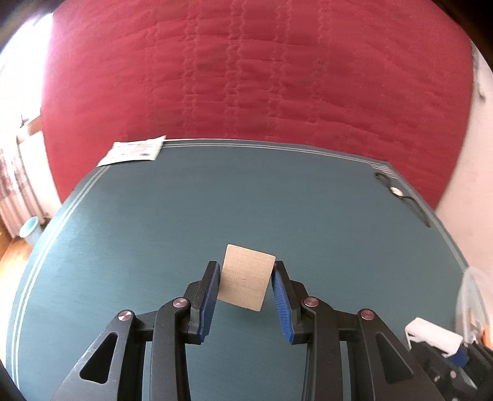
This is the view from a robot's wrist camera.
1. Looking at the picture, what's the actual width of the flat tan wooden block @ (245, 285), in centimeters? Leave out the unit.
2.9
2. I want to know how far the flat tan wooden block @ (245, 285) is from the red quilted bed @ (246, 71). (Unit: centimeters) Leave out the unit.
42.8
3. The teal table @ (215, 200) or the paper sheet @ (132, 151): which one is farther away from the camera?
paper sheet
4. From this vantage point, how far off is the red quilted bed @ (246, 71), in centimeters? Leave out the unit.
33.3
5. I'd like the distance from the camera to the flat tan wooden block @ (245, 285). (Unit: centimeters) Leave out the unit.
10.9
